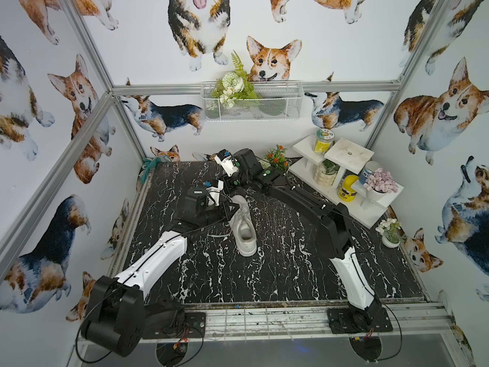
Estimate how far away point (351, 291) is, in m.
0.645
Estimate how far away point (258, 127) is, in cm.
112.0
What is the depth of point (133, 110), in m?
1.035
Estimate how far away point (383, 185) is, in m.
0.797
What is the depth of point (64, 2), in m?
0.702
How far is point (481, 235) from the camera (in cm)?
66.6
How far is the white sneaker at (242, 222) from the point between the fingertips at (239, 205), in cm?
10.8
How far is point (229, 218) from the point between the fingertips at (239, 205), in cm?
10.7
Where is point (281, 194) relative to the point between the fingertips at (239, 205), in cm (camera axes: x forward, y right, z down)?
-18.1, 12.4, -5.2
